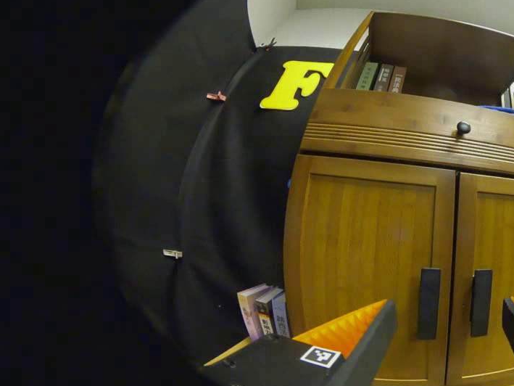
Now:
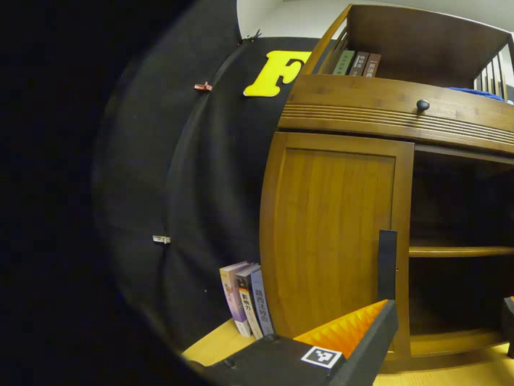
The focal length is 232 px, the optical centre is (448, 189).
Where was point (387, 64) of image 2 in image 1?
[412, 78]
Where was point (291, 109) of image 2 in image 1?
[315, 129]
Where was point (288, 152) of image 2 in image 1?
[313, 179]
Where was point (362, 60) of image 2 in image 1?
[386, 73]
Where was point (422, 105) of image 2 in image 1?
[462, 128]
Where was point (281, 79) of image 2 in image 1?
[300, 91]
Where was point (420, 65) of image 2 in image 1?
[446, 79]
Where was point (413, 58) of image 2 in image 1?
[439, 72]
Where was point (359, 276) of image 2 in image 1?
[396, 312]
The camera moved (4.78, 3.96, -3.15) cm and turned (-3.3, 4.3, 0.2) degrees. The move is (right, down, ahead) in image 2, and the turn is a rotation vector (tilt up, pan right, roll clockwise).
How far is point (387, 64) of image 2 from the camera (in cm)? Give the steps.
Match in image 1: (412, 78)
Lens distortion: too large to triangulate
Estimated depth ≈ 85.4 cm
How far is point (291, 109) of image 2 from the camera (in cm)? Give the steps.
Match in image 1: (315, 129)
Lens distortion: too large to triangulate
Estimated depth ≈ 36.2 cm
